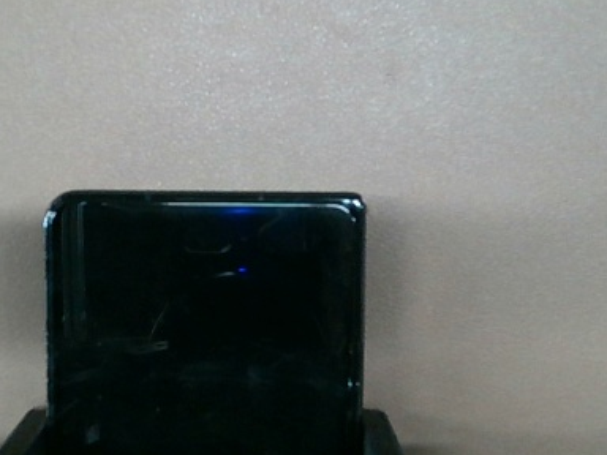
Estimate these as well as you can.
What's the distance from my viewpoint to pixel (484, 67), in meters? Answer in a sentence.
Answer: Relative to the camera, pixel (484, 67) sits at a depth of 0.144 m.
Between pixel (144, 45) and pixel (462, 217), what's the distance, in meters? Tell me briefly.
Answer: Straight-line distance, pixel (144, 45) to pixel (462, 217): 0.084 m.
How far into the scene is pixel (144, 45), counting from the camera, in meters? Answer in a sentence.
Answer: Looking through the camera, pixel (144, 45) is about 0.137 m away.
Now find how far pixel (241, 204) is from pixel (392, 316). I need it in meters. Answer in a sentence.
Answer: Taking depth into account, pixel (392, 316) and pixel (241, 204) are 0.046 m apart.
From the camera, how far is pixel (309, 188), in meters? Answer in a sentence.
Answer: The camera sees pixel (309, 188) at a depth of 0.144 m.
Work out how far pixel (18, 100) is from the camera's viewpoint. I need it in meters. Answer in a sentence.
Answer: The depth of pixel (18, 100) is 0.136 m.
